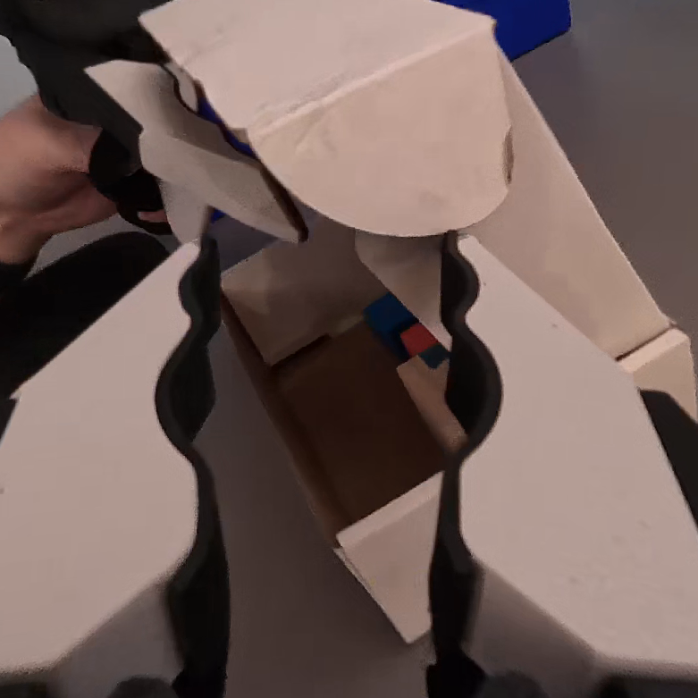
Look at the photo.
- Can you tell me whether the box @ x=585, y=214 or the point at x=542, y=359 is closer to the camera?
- The point at x=542, y=359
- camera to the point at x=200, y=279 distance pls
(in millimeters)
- 119 mm
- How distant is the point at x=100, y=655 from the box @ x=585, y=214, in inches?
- 5 in
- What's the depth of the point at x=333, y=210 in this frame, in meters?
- 0.14 m
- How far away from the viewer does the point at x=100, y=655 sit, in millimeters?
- 66 mm
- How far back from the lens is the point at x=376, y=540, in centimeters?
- 19 cm
